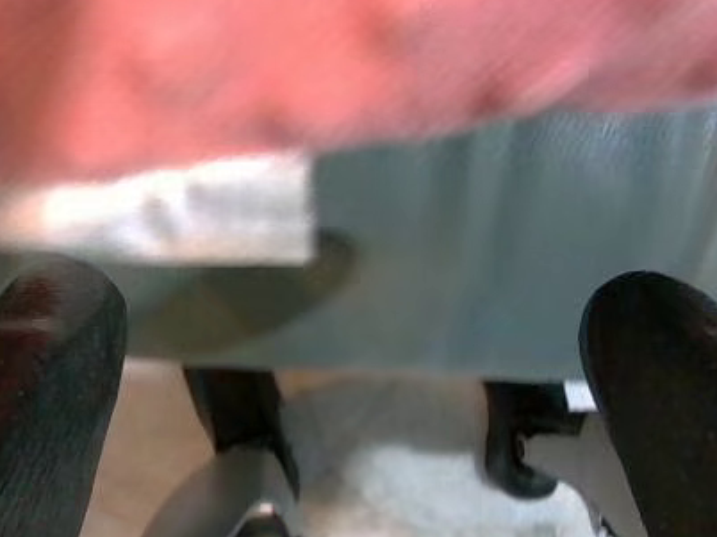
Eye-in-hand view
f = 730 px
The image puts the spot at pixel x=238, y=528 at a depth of 29.6 centimetres.
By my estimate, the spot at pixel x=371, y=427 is 63.8 centimetres from the camera.
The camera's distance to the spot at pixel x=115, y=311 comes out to 9.6 centimetres.
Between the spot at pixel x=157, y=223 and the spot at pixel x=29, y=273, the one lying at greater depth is the spot at pixel x=157, y=223.
